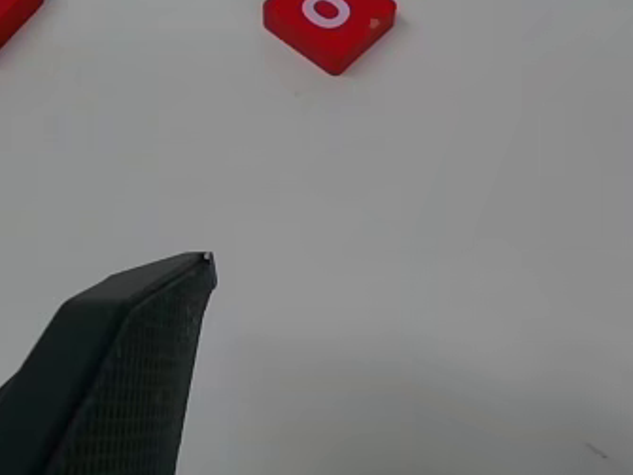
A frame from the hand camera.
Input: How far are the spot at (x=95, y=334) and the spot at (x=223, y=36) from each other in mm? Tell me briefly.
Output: 168 mm
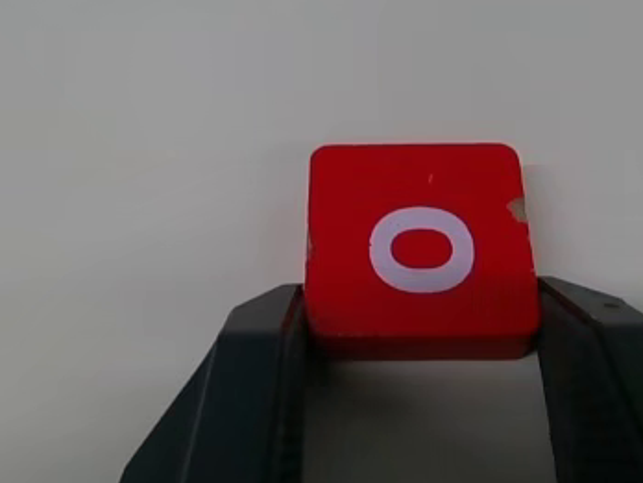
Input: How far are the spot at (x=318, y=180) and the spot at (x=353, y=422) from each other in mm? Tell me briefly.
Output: 34 mm
